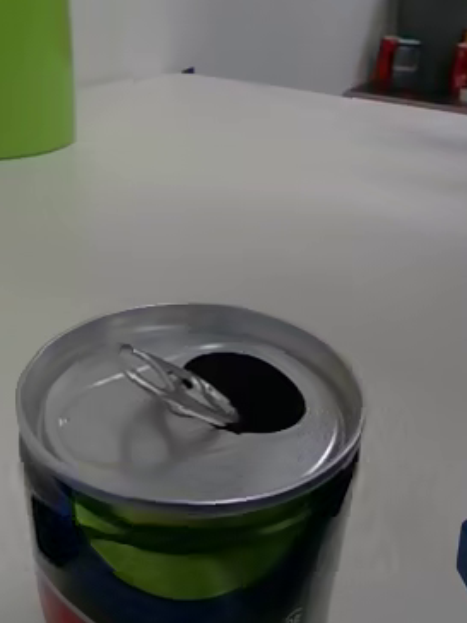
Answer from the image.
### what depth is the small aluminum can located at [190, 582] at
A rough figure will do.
~0.09 metres

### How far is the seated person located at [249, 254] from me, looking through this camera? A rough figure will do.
Not visible

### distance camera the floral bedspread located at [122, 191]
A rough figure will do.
Not in view

